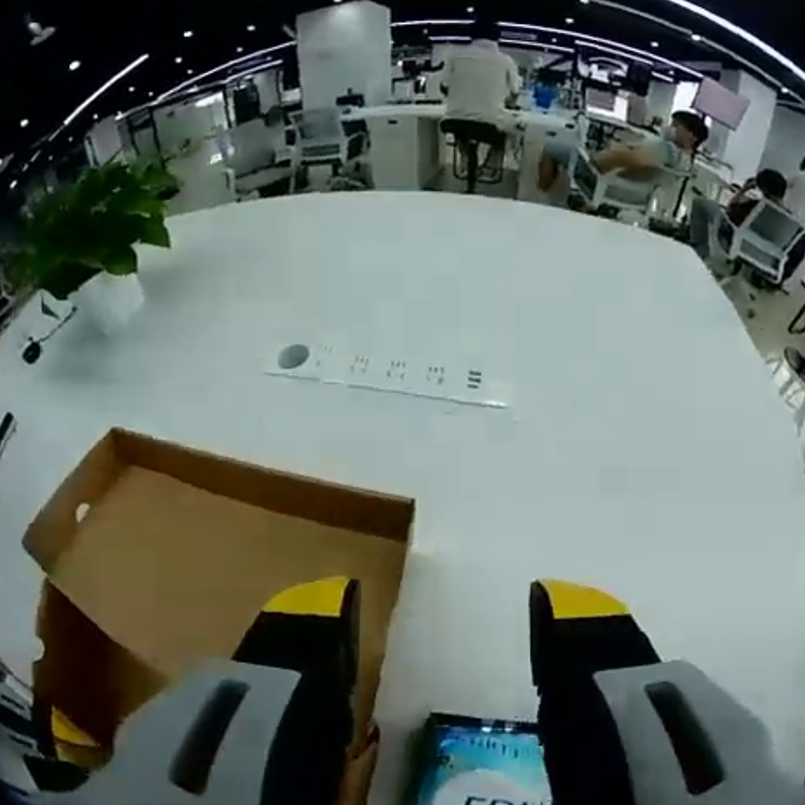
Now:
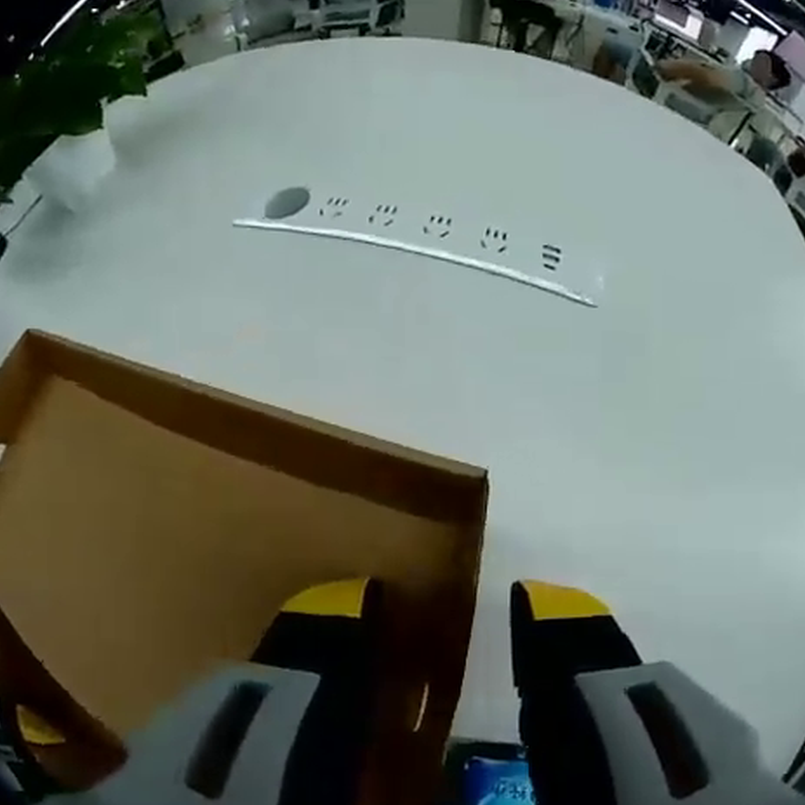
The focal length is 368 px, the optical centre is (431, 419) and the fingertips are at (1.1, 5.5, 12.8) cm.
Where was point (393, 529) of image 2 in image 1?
[373, 545]
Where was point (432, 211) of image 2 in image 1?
[392, 358]
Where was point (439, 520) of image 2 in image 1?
[397, 541]
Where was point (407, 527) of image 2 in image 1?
[382, 547]
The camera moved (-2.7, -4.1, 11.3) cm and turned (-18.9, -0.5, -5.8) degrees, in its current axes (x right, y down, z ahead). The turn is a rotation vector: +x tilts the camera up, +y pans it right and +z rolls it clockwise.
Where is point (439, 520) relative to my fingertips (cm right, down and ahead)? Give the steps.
Same point in image 1: (397, 541)
Lens distortion: small
Corrected for the turn = (397, 541) rotated by (18.9, 0.5, 5.8) degrees = (396, 412)
Disparity in y = 412 - 520 = -108 px
Pixels from centre = 412 - 419 = -7 px
Depth = (focal length * move down - pixels from centre * move ahead) / disparity = (368 * (-4.1) - (-7) * 11.3) / (-108) = (-1508.8 - (-79.1)) / (-108) = -1429.7 / (-108) = 13.2 cm
Right of the camera = (x - centre x) * depth / focal length = (439 - 431) * 13.2 / 368 = 0.3 cm
Down from the camera = (y - centre y) * depth / focal length = (520 - 419) * 13.2 / 368 = 3.6 cm
Offset = (right, down, depth) - fingertips = (0.3, 3.6, 13.2) - (1.1, 5.5, 12.8) = (-0.8, -1.9, 0.4) cm
Is that point where the fingertips would close? no
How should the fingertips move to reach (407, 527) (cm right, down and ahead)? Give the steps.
Same point in image 1: (382, 547)
Lens distortion: small
Corrected for the turn = (382, 547) rotated by (18.9, 0.5, 5.8) degrees = (382, 416)
Disparity in y = 416 - 527 = -111 px
Pixels from centre = 416 - 419 = -3 px
Depth = (focal length * move down - pixels from centre * move ahead) / disparity = (368 * (-4.1) - (-3) * 11.3) / (-111) = (-1508.8 - (-33.9)) / (-111) = -1474.9 / (-111) = 13.3 cm
Right of the camera = (x - centre x) * depth / focal length = (407 - 431) * 13.3 / 368 = -0.9 cm
Down from the camera = (y - centre y) * depth / focal length = (527 - 419) * 13.3 / 368 = 3.9 cm
Offset = (right, down, depth) - fingertips = (-0.9, 3.9, 13.3) - (1.1, 5.5, 12.8) = (-2.0, -1.6, 0.5) cm
Is that point where the fingertips would close? maybe
